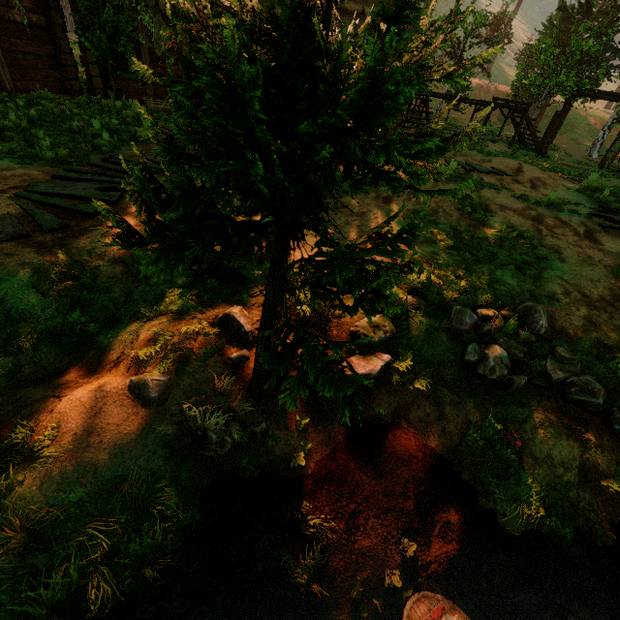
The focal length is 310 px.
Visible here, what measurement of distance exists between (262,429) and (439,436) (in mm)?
1861

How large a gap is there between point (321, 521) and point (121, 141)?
1014cm

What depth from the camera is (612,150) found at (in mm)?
18438

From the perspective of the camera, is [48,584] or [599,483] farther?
[599,483]

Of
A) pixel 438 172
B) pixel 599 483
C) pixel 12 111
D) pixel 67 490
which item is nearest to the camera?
pixel 438 172

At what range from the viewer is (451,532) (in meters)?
2.73

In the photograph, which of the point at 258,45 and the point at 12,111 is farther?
the point at 12,111

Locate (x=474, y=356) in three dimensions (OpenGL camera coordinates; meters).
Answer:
(1.91, -0.55, -3.60)

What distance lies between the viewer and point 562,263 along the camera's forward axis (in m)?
5.71

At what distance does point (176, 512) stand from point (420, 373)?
8.98 feet

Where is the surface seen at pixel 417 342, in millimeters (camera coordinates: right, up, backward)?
(1373, -416, -3977)

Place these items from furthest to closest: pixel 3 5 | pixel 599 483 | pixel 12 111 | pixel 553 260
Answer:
pixel 3 5, pixel 12 111, pixel 553 260, pixel 599 483

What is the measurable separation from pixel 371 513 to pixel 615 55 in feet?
113

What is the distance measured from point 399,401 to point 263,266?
2.56 metres

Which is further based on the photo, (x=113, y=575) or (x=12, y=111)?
(x=12, y=111)

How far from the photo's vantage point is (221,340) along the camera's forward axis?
11.1 ft

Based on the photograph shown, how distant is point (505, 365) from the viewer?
11.5 ft

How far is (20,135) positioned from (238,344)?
890 centimetres

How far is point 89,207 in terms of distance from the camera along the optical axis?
5125 millimetres

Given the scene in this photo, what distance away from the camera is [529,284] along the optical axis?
201 inches

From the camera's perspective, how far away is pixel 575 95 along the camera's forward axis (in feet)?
57.7

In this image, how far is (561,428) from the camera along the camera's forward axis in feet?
10.6

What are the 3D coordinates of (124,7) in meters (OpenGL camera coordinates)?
(-6.32, 10.31, -10.55)
